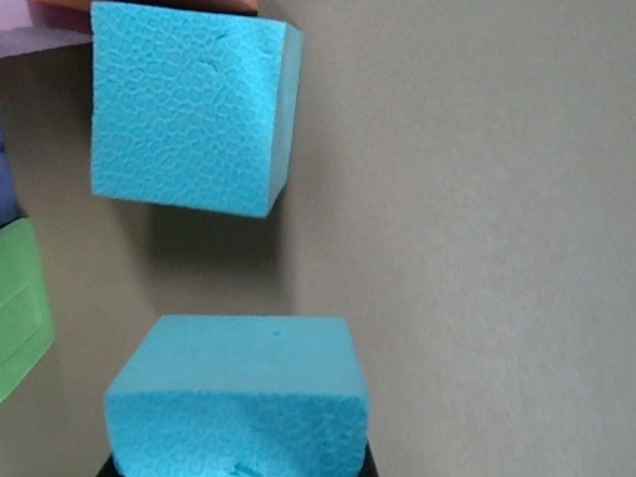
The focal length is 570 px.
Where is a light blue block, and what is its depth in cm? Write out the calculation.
Position in the image: (193, 87)
Opposite edges: (178, 204), (199, 13)
Span in the image = √((199 − 178)² + (204 − 13)²) = 192 px
Real span ≈ 5.8 cm
Depth = focal length × real span / span in the image = 570 × 5.8 / 192 = 17.2 cm
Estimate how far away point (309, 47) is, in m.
0.221
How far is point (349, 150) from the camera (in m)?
0.232
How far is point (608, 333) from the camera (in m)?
0.244
